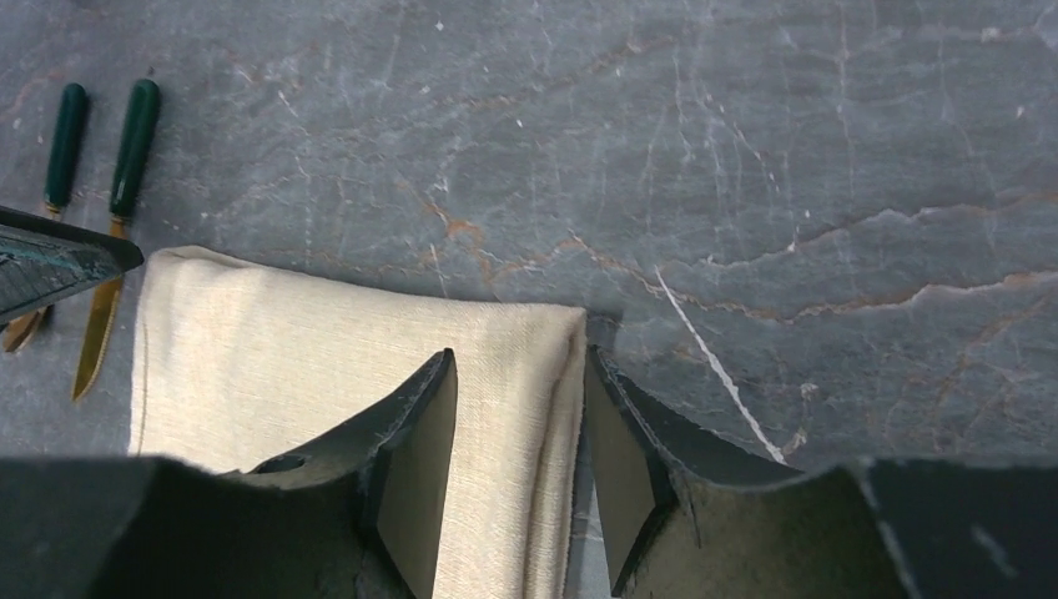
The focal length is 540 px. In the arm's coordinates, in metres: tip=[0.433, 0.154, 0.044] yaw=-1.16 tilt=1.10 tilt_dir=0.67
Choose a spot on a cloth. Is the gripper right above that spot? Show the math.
Cloth: at (277, 348)
Going straight down, the gripper lands at: (549, 364)
Offset right in the picture ~ -0.126 m
Offset up in the picture ~ 0.008 m
Picture right, in the arm's axes = (cos(yaw), sin(yaw)) = (cos(-1.16), sin(-1.16)) = (0.399, -0.917)
Picture up, in the arm's axes = (-sin(yaw), cos(yaw)) = (0.917, 0.399)
Move = offset right * picture right + offset up * picture up = -0.126 * (0.399, -0.917) + 0.008 * (0.917, 0.399) = (-0.043, 0.119) m
Target = tip + move = (0.433, 0.154) + (-0.043, 0.119) = (0.390, 0.273) m
Length of the move = sqrt((-0.043)**2 + 0.119**2) = 0.127 m
Lined up (within 0.02 m)? 0.127 >= 0.02, so no
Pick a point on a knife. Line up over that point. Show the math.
Knife: at (145, 99)
Going straight down, the gripper lands at: (549, 364)
Offset right in the picture ~ -0.262 m
Offset up in the picture ~ 0.158 m
Picture right, in the arm's axes = (cos(yaw), sin(yaw)) = (cos(-1.16), sin(-1.16)) = (0.399, -0.917)
Picture up, in the arm's axes = (-sin(yaw), cos(yaw)) = (0.917, 0.399)
Move = offset right * picture right + offset up * picture up = -0.262 * (0.399, -0.917) + 0.158 * (0.917, 0.399) = (0.040, 0.303) m
Target = tip + move = (0.433, 0.154) + (0.040, 0.303) = (0.473, 0.457) m
Length of the move = sqrt(0.040**2 + 0.303**2) = 0.306 m
Lined up before moving (within 0.02 m)? 0.306 >= 0.02, so no
